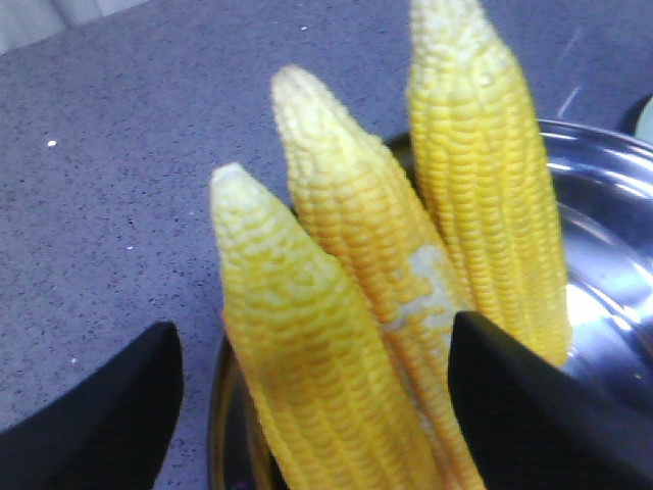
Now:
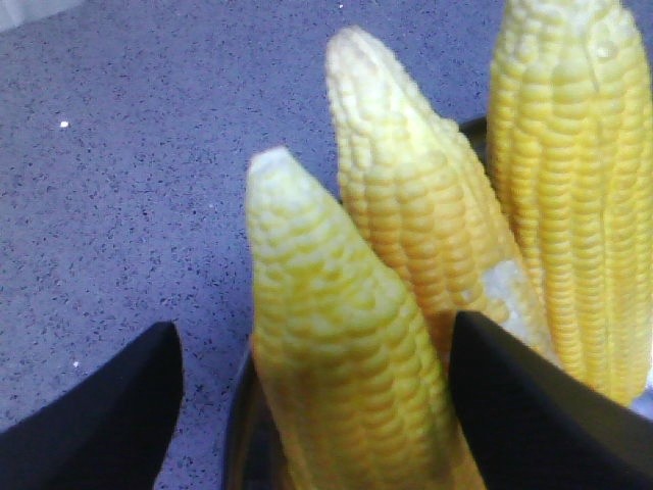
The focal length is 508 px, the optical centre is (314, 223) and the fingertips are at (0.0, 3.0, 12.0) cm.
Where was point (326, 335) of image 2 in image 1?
[275, 306]
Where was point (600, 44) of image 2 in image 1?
[482, 74]
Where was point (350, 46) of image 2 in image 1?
[289, 81]
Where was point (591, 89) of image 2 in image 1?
[477, 109]
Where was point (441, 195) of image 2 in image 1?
[369, 195]
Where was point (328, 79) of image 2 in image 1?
[274, 106]
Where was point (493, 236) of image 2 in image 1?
[414, 226]
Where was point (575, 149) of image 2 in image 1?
[472, 156]
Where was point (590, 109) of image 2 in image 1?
[478, 124]
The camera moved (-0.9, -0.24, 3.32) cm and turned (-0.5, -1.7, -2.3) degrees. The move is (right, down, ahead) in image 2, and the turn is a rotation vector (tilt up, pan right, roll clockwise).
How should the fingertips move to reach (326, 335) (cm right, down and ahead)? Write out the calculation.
Same point in image 1: (275, 306)
Lens distortion: small
With the camera's turn undone = (275, 306) rotated by (0.5, 1.7, 2.3) degrees = (287, 300)
Parallax in x = 287 - 326 = -39 px
Pixels from centre = 287 - 314 = -27 px
Depth = (focal length * move right - pixels from centre * move ahead) / parallax = (508 * (-0.9) - (-27) * 3.32) / (-39) = (-457.2 - (-89.64)) / (-39) = -367.56 / (-39) = 9.4 cm
Right of the camera = (x - centre x) * depth / focal length = (326 - 314) * 9.4 / 508 = 0.2 cm
Down from the camera = (y - centre y) * depth / focal length = (335 - 223) * 9.4 / 508 = 2.1 cm
Offset = (right, down, depth) - fingertips = (0.2, 2.1, 9.4) - (0.0, 3.0, 12.0) = (0.2, -0.9, -2.6) cm
If I closed now, would that point be between the fingertips? no
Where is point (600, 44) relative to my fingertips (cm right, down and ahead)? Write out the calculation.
Same point in image 1: (482, 74)
Lens distortion: small
With the camera's turn undone = (482, 74) rotated by (0.5, 1.7, 2.3) degrees = (505, 75)
Parallax in x = 505 - 600 = -95 px
Pixels from centre = 505 - 314 = 191 px
Depth = (focal length * move right - pixels from centre * move ahead) / parallax = (508 * (-0.9) - 191 * 3.32) / (-95) = (-457.2 - 634.12) / (-95) = -1091.32 / (-95) = 11.5 cm
Right of the camera = (x - centre x) * depth / focal length = (600 - 314) * 11.5 / 508 = 6.5 cm
Down from the camera = (y - centre y) * depth / focal length = (44 - 223) * 11.5 / 508 = -4.1 cm
Offset = (right, down, depth) - fingertips = (6.5, -4.1, 11.5) - (0.0, 3.0, 12.0) = (6.5, -7.1, -0.5) cm
If I closed now, would that point be between the fingertips? no
